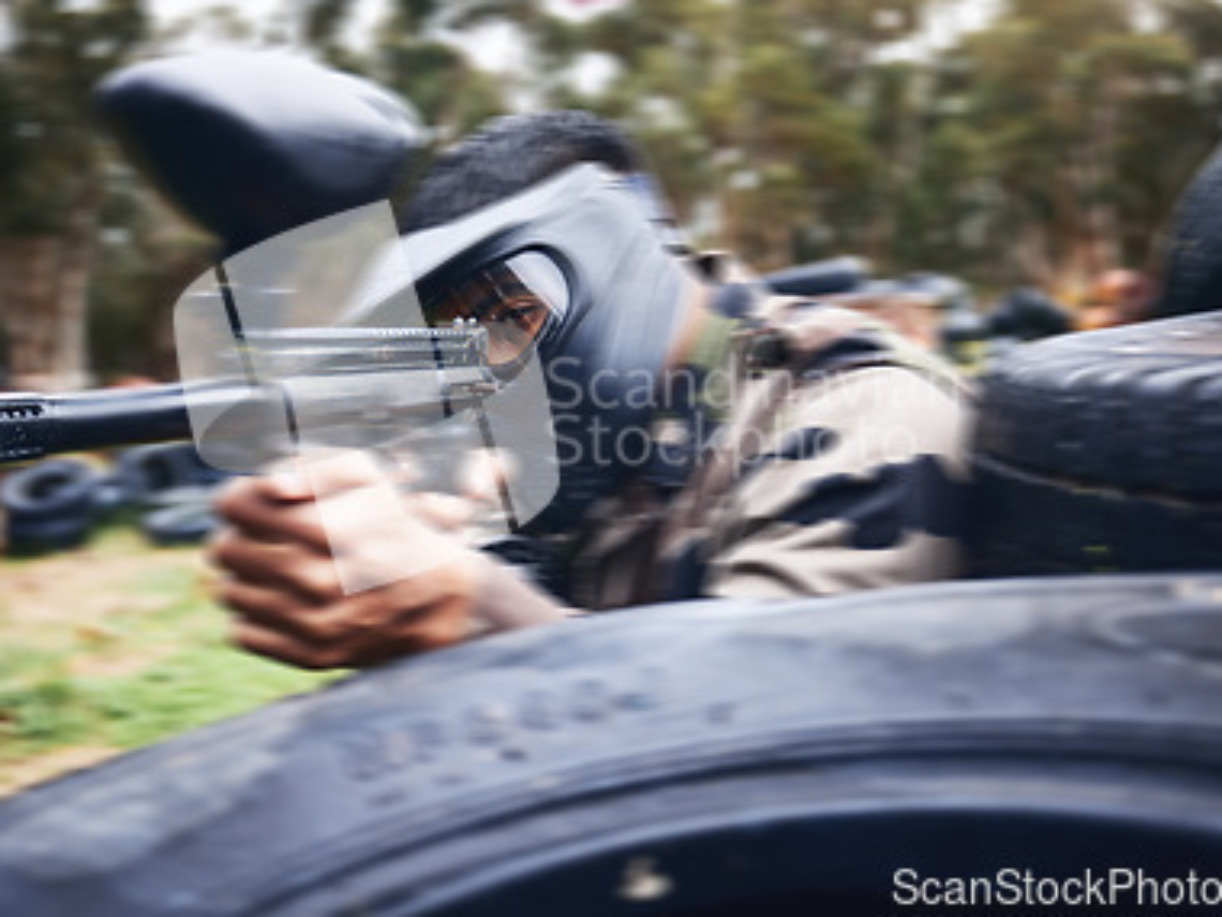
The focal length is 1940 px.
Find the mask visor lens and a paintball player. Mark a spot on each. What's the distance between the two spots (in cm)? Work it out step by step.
Mask visor lens: at (506, 304), depth ≈ 131.2 cm
Paintball player: at (635, 423), depth ≈ 135.8 cm
Gap across the image ≈ 12.1 cm
Depth gap = 135.8 − 131.2 = 4.6 cm
Total distance = √(gap across the image² + depth gap²) = √(12.1² + 4.6²) = 12.9 cm
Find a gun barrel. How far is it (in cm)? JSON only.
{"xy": [255, 410], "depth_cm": 112.2}
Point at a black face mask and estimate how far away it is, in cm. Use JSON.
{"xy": [586, 326], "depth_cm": 133.2}
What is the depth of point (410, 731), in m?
0.87
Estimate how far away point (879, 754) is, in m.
0.81
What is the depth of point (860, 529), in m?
1.21
